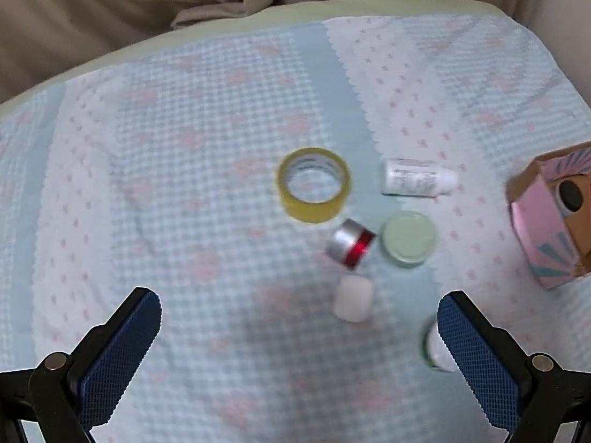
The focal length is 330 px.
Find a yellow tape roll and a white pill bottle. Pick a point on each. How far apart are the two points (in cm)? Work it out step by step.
Yellow tape roll: at (304, 159), depth ≈ 45.6 cm
White pill bottle: at (402, 176), depth ≈ 42.1 cm
Gap across the image ≈ 13.2 cm
Depth gap = 45.6 − 42.1 = 3.5 cm
Total distance = √(gap across the image² + depth gap²) = √(13.2² + 3.5²) = 13.7 cm
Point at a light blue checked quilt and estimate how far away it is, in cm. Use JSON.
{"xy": [272, 429], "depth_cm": 31.0}
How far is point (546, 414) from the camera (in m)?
0.04
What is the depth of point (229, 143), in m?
0.50
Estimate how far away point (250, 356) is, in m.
0.35
